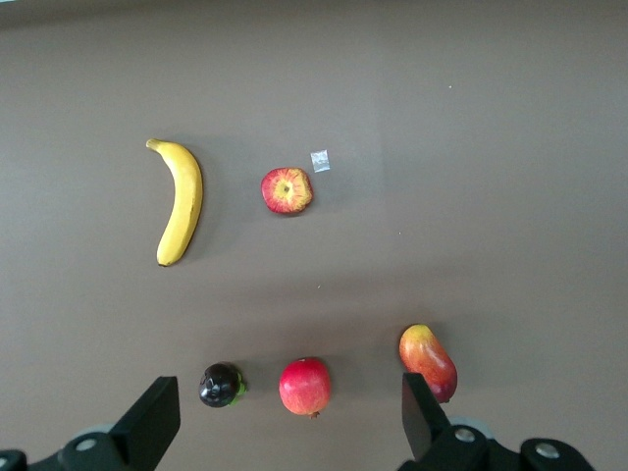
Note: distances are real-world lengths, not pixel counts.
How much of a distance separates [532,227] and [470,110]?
195 mm

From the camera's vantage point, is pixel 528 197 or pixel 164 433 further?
pixel 528 197

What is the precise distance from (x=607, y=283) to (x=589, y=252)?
5.5cm

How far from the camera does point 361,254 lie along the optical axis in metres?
0.577

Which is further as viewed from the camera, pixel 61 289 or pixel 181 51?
pixel 61 289

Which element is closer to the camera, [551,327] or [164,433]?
[164,433]

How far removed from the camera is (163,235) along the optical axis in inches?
23.18

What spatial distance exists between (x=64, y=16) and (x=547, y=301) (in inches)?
33.10

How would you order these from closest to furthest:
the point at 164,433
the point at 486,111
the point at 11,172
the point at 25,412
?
the point at 164,433
the point at 486,111
the point at 11,172
the point at 25,412

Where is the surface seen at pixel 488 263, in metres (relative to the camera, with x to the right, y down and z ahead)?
(0.257, 0.036, 0.569)

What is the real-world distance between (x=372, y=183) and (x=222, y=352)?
1.162 ft

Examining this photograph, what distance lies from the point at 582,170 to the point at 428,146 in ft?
0.741

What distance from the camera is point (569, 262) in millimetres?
562

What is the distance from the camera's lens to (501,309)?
574mm

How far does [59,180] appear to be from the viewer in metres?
0.589

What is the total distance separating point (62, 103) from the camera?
22.70 inches

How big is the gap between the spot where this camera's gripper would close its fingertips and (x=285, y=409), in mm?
493

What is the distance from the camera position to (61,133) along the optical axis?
0.581 m

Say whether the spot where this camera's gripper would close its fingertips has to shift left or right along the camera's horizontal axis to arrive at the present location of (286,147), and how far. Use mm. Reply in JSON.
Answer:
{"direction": "left", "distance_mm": 36}

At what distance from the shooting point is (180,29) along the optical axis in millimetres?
557

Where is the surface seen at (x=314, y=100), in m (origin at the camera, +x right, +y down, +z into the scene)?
(-0.004, -0.205, 0.559)

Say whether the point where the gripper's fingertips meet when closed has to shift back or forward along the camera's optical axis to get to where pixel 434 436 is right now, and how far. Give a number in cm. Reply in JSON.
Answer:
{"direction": "back", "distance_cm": 5.0}

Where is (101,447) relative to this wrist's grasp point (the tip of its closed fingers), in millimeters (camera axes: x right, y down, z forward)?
(-48, -6, -63)

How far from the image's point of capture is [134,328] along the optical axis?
0.607m

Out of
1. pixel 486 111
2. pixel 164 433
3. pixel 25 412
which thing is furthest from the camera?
pixel 25 412

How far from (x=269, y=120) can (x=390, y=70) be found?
0.190 metres

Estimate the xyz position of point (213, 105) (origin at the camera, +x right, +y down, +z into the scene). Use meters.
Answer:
(-0.155, -0.201, 0.567)
